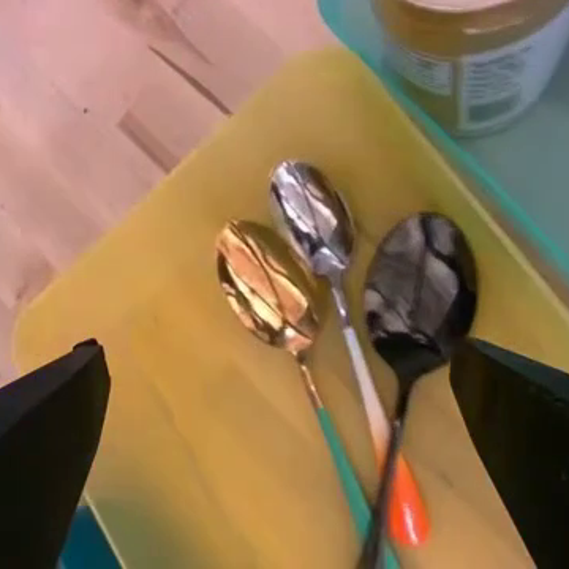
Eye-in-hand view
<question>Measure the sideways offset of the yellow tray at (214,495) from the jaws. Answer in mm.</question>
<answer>Looks like 27 mm left.</answer>
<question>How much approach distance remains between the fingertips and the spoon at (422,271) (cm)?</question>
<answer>Roughly 8.8 cm ahead of the tips.</answer>
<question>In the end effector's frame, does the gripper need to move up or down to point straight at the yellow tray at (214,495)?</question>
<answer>Move the gripper down.</answer>
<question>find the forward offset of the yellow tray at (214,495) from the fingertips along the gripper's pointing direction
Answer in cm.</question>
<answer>10.9 cm in the pointing direction.</answer>
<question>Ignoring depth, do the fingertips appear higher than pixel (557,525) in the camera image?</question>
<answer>Yes.</answer>
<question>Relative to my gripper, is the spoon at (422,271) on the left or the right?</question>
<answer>My answer: right.</answer>
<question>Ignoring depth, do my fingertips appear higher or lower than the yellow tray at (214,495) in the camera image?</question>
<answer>The fingertips are higher in the camera image.</answer>
